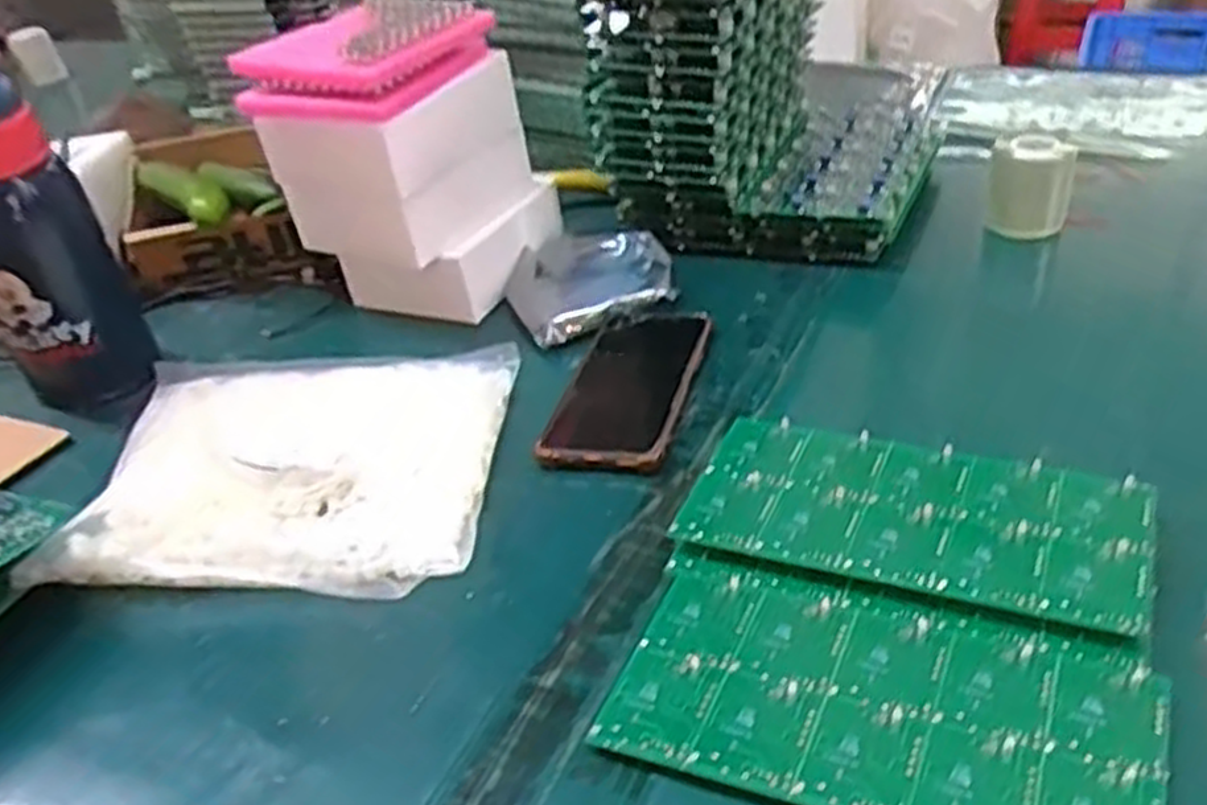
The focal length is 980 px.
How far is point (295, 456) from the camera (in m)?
0.56
